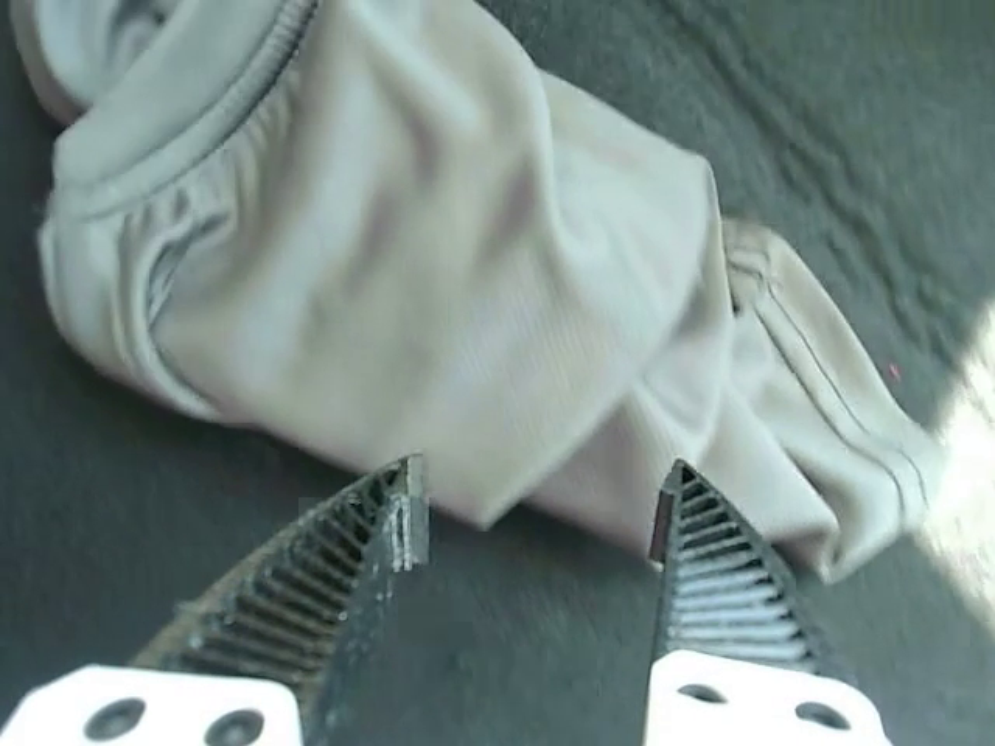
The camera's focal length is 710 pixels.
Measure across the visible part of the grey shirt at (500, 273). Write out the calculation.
True size ≈ 23.4 cm
Edge pixels: (39, 97), (929, 437)
Size in the image = √((929 − 39)² + (437 − 97)²) = 953 px
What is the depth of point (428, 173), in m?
0.16
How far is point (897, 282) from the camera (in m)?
0.19
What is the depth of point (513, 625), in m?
0.17
